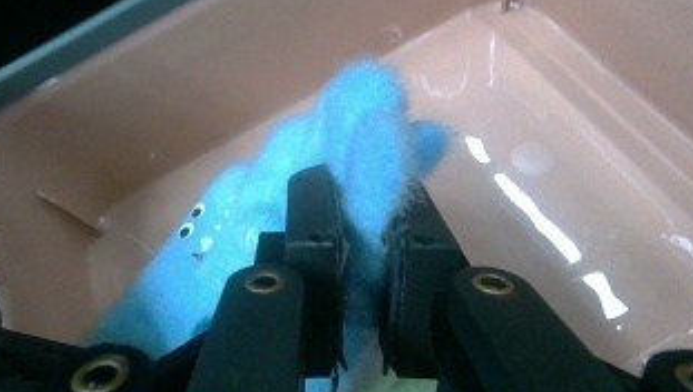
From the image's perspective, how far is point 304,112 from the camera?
236 mm

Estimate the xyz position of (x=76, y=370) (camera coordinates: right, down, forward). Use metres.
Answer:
(-0.032, 0.021, 0.054)

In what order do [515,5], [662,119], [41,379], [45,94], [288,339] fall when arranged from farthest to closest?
[515,5] > [662,119] > [45,94] > [41,379] > [288,339]

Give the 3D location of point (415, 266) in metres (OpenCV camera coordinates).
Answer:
(0.011, 0.011, 0.079)

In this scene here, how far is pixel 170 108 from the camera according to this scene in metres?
0.21

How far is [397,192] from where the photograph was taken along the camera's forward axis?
9.4 centimetres

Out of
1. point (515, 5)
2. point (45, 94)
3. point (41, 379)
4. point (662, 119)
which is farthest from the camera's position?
point (515, 5)

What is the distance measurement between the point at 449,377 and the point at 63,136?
18.4cm

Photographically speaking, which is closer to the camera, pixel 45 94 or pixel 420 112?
pixel 45 94

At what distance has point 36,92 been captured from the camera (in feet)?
0.57

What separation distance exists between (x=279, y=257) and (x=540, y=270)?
0.13m

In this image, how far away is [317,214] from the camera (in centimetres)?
8.7

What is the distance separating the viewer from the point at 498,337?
0.206 feet

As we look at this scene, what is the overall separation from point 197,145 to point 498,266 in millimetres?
145

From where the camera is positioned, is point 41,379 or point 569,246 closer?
point 41,379

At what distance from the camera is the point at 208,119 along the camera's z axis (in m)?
0.22

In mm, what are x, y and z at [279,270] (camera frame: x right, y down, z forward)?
(-11, 12, 75)

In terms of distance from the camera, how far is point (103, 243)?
0.22 metres

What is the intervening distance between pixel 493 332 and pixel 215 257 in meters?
0.07

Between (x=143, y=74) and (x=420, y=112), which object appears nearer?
(x=143, y=74)

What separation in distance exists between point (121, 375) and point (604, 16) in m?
0.22

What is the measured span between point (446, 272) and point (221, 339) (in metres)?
0.04

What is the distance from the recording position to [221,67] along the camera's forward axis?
204 mm
